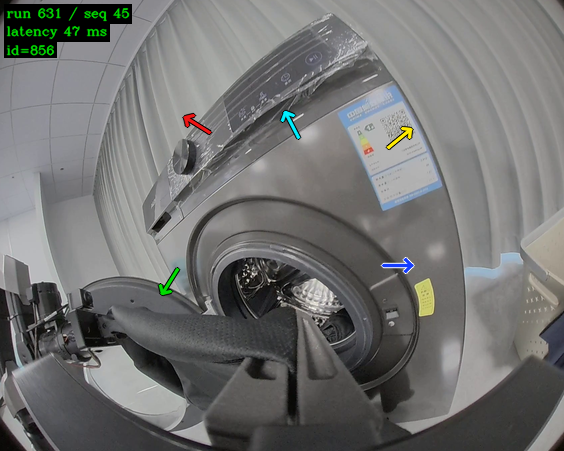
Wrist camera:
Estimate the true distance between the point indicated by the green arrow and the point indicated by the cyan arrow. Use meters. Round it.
0.42 m

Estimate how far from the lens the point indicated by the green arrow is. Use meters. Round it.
0.33 m

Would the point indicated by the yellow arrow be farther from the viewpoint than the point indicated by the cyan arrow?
no

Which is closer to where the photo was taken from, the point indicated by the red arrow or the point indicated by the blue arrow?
the point indicated by the blue arrow

